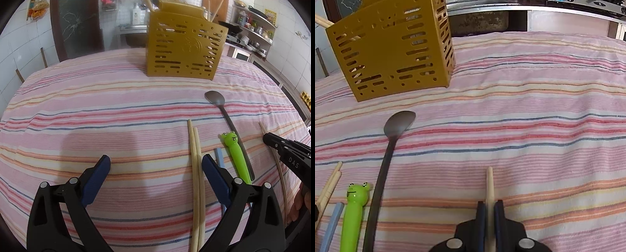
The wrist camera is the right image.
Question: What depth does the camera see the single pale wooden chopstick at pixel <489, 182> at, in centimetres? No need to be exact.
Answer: Somewhere near 13cm.

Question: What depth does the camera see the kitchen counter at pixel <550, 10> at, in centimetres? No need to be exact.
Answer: Somewhere near 78cm.

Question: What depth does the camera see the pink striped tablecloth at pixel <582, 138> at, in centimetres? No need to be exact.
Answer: Somewhere near 14cm.

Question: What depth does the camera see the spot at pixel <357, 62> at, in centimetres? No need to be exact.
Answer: Somewhere near 22cm.

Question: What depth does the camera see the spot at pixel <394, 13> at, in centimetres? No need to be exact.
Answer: Somewhere near 18cm.

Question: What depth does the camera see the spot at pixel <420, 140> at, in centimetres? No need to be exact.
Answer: Somewhere near 17cm.

